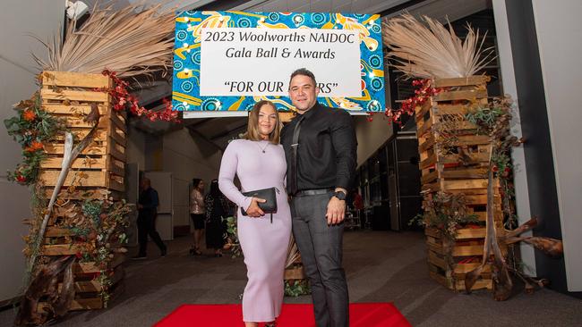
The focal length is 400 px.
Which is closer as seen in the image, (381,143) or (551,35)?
(551,35)

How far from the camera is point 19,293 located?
324 cm

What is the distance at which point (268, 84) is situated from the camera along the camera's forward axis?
12.4 feet

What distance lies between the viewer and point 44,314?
285cm

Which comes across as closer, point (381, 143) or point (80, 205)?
point (80, 205)

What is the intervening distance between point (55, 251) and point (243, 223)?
6.51 ft

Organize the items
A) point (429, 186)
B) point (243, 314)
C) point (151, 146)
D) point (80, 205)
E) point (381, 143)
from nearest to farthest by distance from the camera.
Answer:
1. point (243, 314)
2. point (80, 205)
3. point (429, 186)
4. point (151, 146)
5. point (381, 143)

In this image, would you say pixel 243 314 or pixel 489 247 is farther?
pixel 489 247

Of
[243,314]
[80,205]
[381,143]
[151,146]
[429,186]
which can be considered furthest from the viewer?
[381,143]

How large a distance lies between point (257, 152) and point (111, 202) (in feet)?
5.93

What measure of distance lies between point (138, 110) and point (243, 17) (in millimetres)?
1324

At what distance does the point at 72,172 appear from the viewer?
10.6 ft

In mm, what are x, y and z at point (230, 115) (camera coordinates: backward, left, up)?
(-3807, 570, 451)

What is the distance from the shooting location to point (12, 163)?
3.38 m

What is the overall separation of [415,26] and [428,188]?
1579mm

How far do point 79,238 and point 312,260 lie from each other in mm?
2160

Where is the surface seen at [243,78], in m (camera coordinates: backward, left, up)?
(-3.77, 0.44, 0.80)

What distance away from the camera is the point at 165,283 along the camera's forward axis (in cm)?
437

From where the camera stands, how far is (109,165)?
3404 millimetres

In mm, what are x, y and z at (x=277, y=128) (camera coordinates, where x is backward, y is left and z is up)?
(-2238, 77, 196)

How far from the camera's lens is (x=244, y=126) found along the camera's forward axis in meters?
17.7

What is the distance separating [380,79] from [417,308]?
2133 millimetres

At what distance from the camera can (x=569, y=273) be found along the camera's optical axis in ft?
10.2
